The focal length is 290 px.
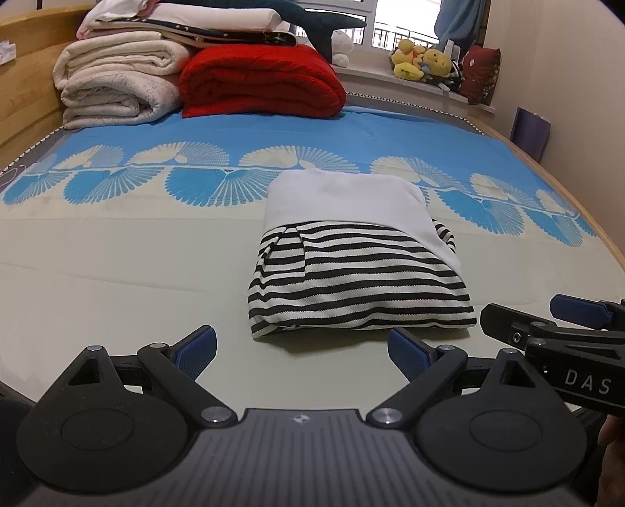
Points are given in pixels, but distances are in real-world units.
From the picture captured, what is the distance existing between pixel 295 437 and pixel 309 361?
269mm

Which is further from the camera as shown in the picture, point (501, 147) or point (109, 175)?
point (501, 147)

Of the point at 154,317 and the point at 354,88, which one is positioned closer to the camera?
the point at 154,317

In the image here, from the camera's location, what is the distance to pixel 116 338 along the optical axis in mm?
298

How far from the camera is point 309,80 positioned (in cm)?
86.8

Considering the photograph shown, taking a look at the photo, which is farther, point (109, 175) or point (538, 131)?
point (538, 131)

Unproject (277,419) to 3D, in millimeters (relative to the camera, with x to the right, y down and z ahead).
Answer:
(-6, 37, 58)

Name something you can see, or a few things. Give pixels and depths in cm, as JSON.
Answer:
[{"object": "small black-and-white striped garment", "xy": [352, 285], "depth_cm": 31.3}, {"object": "red quilt", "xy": [262, 82], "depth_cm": 86.4}, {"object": "bed sheet", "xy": [117, 254], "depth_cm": 40.2}]

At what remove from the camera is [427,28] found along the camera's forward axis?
1646 millimetres

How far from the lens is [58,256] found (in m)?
0.381

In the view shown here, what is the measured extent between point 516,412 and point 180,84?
1.137 metres

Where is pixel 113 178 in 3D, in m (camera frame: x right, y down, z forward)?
(-0.466, -0.192, 0.577)

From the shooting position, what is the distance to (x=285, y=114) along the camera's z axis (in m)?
0.970

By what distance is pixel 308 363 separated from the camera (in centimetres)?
30.8

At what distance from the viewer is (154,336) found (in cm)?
31.0

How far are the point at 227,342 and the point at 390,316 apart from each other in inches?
7.49

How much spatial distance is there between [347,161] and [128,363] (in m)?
0.708

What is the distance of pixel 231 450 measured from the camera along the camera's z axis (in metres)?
0.047
